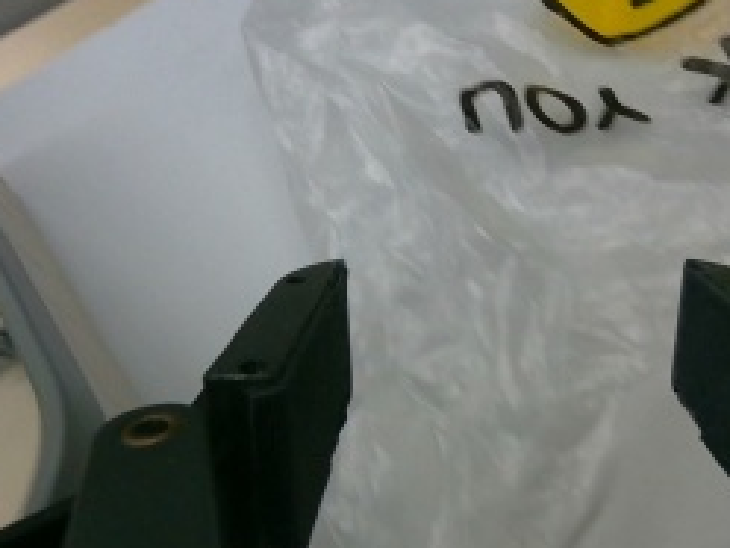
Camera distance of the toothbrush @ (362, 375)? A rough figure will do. This photo doesn't show any toothbrush.
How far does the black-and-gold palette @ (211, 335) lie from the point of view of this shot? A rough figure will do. I don't see the black-and-gold palette anywhere in the frame.
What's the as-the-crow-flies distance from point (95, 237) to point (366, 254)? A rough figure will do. roughly 12 centimetres
